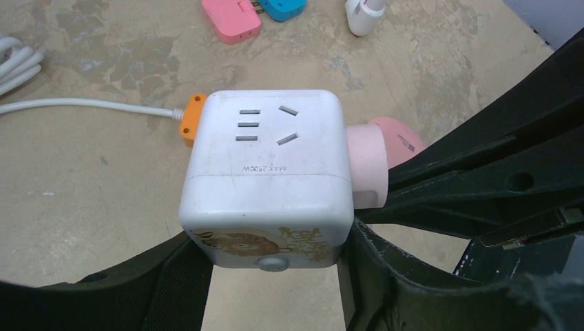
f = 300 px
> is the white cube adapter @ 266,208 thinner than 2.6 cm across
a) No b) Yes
a
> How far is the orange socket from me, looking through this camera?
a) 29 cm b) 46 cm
a
